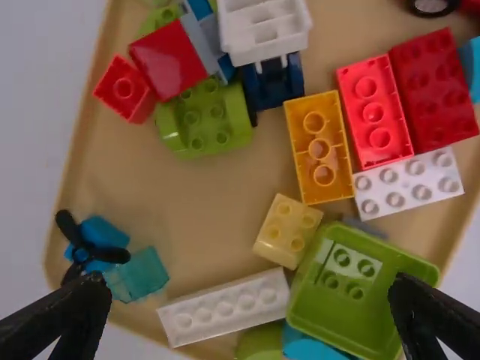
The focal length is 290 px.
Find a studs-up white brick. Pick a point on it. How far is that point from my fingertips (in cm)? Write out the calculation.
Where the fingertips would meet: at (247, 289), depth ≈ 9.5 cm
Studs-up white brick: at (424, 179), depth ≈ 18.4 cm
Ahead = object depth - fingertip depth = 18.4 - 9.5 = 8.9 cm
Right of the fingertips ≈ 11.2 cm
Down from the fingertips ≈ -3.6 cm
Distance = √(ahead² + right² + down²) = √(8.9² + 11.2² + (-3.6)²) = 14.8 cm
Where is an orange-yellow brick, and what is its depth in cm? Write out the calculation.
Position in the image: (313, 116)
Edge pixels: (310, 96), (330, 200)
Apparent size = √((330 - 310)² + (200 - 96)²) = 106 px
Physical size ≈ 6.4 cm
Depth = focal length × physical size / apparent size = 290 × 6.4 / 106 = 17.5 cm
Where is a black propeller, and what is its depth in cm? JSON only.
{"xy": [114, 255], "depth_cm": 20.0}
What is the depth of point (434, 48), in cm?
16.7
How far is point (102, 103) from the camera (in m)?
0.218
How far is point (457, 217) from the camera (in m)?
0.189
